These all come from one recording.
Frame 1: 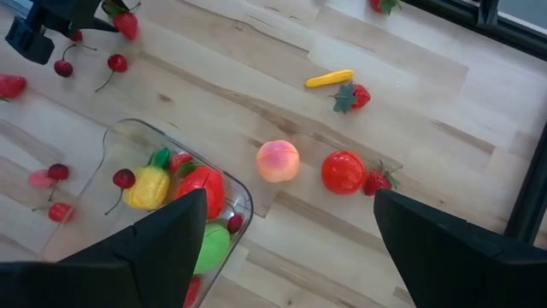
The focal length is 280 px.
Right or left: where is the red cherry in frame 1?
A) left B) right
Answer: A
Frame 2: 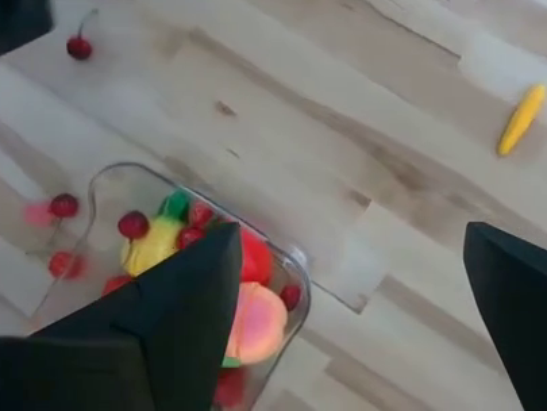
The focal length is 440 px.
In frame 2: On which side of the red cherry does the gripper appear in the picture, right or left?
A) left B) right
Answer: B
